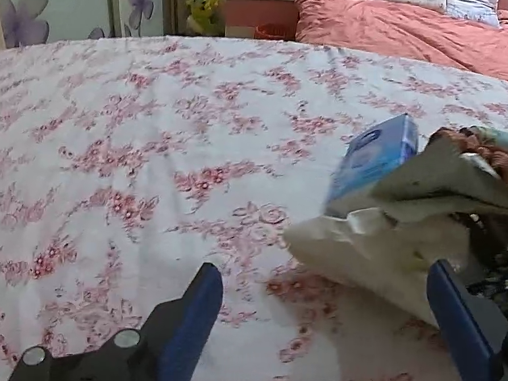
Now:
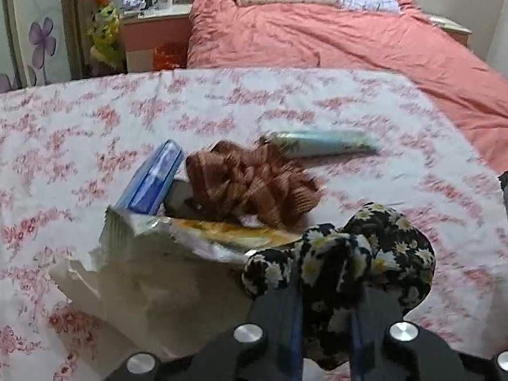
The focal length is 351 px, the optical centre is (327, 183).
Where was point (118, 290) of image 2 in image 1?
[394, 256]
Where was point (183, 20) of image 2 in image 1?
[288, 3]
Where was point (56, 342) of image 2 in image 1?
[280, 313]
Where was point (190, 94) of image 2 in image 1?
[367, 73]
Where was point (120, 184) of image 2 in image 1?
[327, 148]
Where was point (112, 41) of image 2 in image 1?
[211, 14]
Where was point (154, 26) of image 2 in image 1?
[257, 5]
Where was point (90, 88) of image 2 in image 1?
[250, 47]
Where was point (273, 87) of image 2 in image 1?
[444, 83]
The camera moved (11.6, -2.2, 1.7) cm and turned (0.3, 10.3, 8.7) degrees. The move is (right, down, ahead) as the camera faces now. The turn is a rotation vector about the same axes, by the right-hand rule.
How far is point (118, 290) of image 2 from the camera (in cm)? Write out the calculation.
Same point in image 1: (394, 256)
Lens distortion: too large to triangulate
Depth by eye ≈ 15.2 cm
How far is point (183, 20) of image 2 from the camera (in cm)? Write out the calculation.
Same point in image 1: (288, 3)
Lens distortion: too large to triangulate
Depth by eye ≈ 166.7 cm
